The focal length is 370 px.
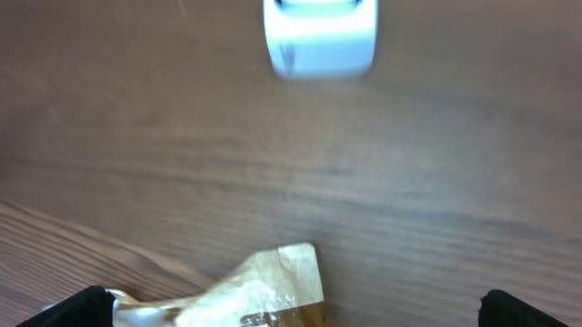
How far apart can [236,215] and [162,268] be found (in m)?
0.081

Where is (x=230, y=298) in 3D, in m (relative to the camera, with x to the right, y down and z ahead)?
(-0.044, 0.099, 0.265)

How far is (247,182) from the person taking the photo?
33.3cm

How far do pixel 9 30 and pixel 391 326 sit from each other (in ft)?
1.614

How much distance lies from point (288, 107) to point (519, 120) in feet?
0.670

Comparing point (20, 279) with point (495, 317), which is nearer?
point (495, 317)

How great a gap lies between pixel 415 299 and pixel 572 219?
144 millimetres

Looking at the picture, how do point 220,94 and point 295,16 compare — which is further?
point 220,94

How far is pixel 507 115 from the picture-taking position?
12.29 inches

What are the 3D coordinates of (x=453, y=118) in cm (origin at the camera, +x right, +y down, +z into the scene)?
(14.4, -4.0, 31.9)

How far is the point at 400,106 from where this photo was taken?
0.328 m

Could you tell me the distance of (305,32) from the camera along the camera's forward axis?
292 millimetres

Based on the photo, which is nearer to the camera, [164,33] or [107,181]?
[107,181]

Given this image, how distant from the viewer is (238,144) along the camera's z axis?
343 millimetres

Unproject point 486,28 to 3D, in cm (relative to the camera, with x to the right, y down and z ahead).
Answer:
(18.2, -12.5, 33.3)

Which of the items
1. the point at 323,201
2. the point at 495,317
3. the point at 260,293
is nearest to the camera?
the point at 495,317

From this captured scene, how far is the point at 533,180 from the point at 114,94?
39.7 centimetres

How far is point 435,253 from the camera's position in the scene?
0.970 ft

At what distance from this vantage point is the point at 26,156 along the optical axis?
372 millimetres

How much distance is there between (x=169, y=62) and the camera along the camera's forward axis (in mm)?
373

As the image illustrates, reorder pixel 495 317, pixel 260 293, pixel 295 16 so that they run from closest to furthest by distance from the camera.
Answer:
pixel 495 317
pixel 260 293
pixel 295 16

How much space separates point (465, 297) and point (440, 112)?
0.158 metres

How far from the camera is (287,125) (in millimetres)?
340
